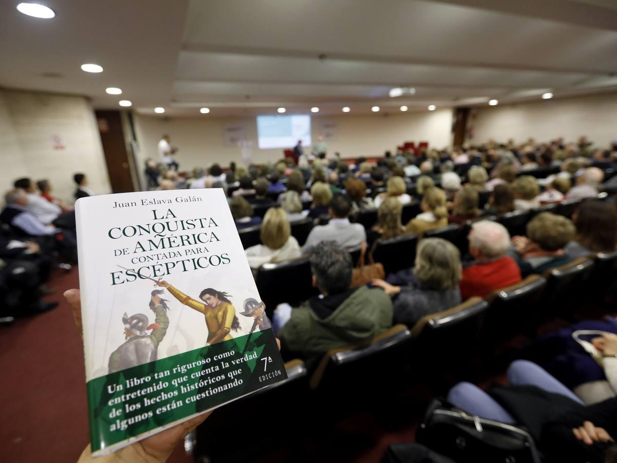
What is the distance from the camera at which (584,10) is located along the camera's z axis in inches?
124

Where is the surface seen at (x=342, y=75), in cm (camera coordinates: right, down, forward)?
(73, -347, 589)

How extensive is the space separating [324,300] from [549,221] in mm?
1653

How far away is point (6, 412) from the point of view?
1505 mm

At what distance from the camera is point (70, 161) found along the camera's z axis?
454 centimetres

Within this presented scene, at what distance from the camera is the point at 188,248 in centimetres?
51

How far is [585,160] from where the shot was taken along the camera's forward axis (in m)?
6.25

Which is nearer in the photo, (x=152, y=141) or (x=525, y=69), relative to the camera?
(x=525, y=69)

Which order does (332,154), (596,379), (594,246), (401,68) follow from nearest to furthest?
1. (596,379)
2. (594,246)
3. (401,68)
4. (332,154)

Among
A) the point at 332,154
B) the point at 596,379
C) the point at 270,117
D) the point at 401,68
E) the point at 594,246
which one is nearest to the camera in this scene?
the point at 596,379

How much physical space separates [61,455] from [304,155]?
10.1 metres

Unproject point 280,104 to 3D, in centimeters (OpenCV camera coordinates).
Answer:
(-101, -436, 891)

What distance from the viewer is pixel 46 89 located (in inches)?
153

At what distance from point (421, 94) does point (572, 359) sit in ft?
30.6

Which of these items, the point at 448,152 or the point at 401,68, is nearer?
the point at 401,68

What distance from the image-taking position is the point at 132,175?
24.3 ft

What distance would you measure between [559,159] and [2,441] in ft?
34.7

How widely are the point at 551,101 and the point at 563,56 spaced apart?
864 centimetres

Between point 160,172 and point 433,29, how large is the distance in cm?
693

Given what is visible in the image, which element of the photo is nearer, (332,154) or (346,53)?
(346,53)

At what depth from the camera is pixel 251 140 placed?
11421mm

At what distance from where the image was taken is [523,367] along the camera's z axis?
1263 mm

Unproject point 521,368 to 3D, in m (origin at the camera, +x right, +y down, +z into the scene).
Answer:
(0.97, 0.63, 1.27)
